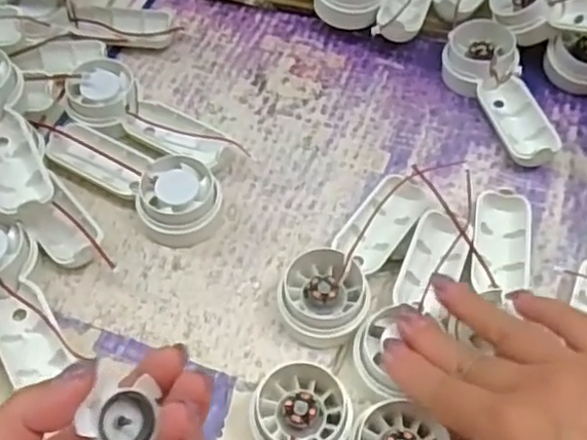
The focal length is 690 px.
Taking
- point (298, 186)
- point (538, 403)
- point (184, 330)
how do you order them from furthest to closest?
point (298, 186) → point (184, 330) → point (538, 403)

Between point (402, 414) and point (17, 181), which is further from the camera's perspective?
point (17, 181)

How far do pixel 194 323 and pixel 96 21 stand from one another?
23.3 centimetres

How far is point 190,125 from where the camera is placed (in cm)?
42.1

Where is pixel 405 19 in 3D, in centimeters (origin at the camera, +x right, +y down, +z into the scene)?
(7.3, -13.2, 45.1)

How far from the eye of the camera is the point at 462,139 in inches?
16.89

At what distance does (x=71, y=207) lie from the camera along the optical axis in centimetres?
39.0

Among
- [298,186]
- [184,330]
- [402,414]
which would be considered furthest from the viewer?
[298,186]

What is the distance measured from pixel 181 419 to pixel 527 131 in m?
0.292

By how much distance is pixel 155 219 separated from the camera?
379 mm

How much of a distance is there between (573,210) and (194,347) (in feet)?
0.754

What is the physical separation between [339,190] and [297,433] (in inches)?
6.02

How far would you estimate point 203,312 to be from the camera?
369mm

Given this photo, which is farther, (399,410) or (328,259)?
(328,259)

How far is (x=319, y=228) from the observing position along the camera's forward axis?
397 mm

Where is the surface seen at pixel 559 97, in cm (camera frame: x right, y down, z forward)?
(17.4, -8.0, 45.0)

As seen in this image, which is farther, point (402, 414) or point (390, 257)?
point (390, 257)

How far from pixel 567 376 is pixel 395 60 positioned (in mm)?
274

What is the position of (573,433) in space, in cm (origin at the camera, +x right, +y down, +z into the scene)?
(9.8, 7.4, 24.1)

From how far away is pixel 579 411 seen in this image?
0.246 m

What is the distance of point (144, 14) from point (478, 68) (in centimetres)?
23.0

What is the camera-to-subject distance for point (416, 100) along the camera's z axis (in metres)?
0.455

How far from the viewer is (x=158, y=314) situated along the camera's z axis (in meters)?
0.367
